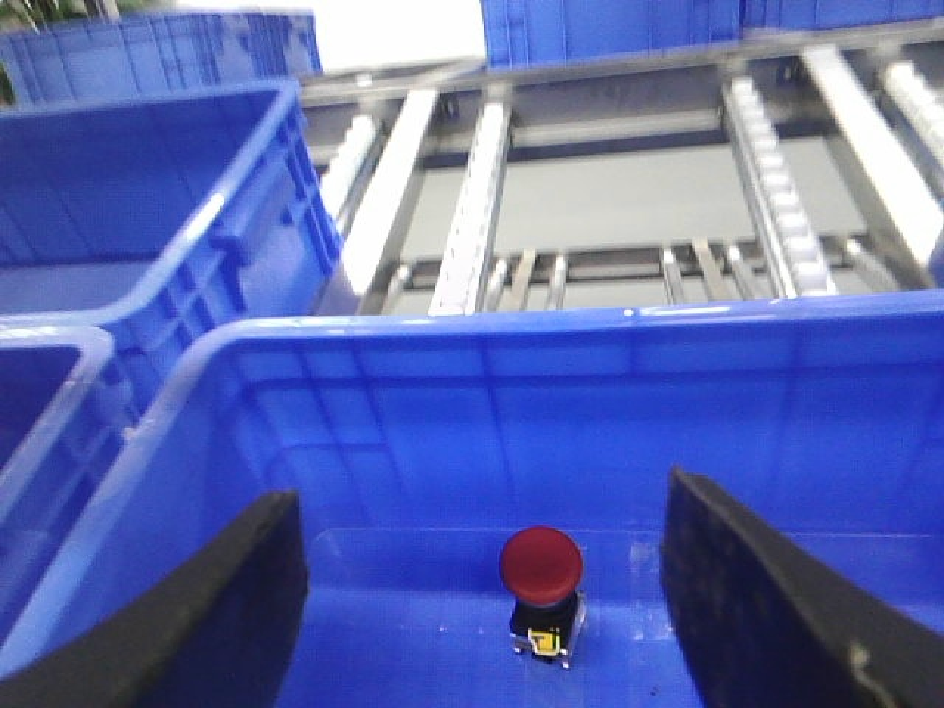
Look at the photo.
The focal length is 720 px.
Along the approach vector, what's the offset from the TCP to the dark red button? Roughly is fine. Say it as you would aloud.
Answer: eighteen centimetres
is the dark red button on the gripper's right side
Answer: yes
